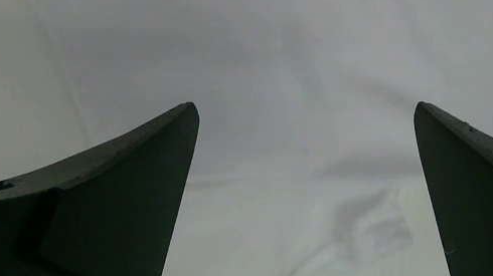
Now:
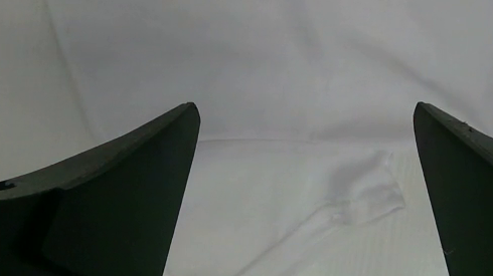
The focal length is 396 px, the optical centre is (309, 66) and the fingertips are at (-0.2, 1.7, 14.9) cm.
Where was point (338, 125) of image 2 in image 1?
[342, 163]
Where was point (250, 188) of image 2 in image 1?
[254, 225]
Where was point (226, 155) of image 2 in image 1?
[230, 193]
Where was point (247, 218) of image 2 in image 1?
[252, 254]
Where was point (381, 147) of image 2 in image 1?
[387, 183]
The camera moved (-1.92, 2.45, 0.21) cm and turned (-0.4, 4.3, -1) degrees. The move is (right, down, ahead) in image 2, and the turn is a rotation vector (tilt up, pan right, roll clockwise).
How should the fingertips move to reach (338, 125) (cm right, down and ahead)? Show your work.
In image 1: (342, 163)
Lens distortion: small
With the camera's turn undone = (342, 163) rotated by (0.4, -4.3, 1) degrees = (311, 160)
Disparity in y = 160 - 125 = 35 px
Pixels from centre = 160 - 66 = 94 px
Depth = (focal length × move down - pixels from centre × move ahead) / disparity = (396 × 2.45 - 94 × 0.21) / 35 = (970.2 - 19.74) / 35 = 950.46 / 35 = 27.2 cm
Right of the camera = (x - centre x) × depth / focal length = (338 - 309) × 27.2 / 396 = 2.0 cm
Down from the camera = (y - centre y) × depth / focal length = (125 - 66) × 27.2 / 396 = 4.1 cm
From the fingertips = (right, down, depth) - fingertips = (2.0, 4.1, 27.2) - (-0.2, 1.7, 14.9) = (2.2, 2.4, 12.3) cm
Would the fingertips close on that exact spot? no
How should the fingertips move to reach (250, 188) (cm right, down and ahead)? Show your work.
In image 1: (254, 225)
Lens distortion: small
With the camera's turn undone = (254, 225) rotated by (0.4, -4.3, 1) degrees = (221, 223)
Disparity in y = 223 - 188 = 35 px
Pixels from centre = 223 - 66 = 157 px
Depth = (focal length × move down - pixels from centre × move ahead) / disparity = (396 × 2.45 - 157 × 0.21) / 35 = (970.2 - 32.97) / 35 = 937.23 / 35 = 26.8 cm
Right of the camera = (x - centre x) × depth / focal length = (250 - 309) × 26.8 / 396 = -4.0 cm
Down from the camera = (y - centre y) × depth / focal length = (188 - 66) × 26.8 / 396 = 8.3 cm
From the fingertips = (right, down, depth) - fingertips = (-4.0, 8.3, 26.8) - (-0.2, 1.7, 14.9) = (-3.8, 6.6, 11.9) cm
Would the fingertips close on that exact spot? no
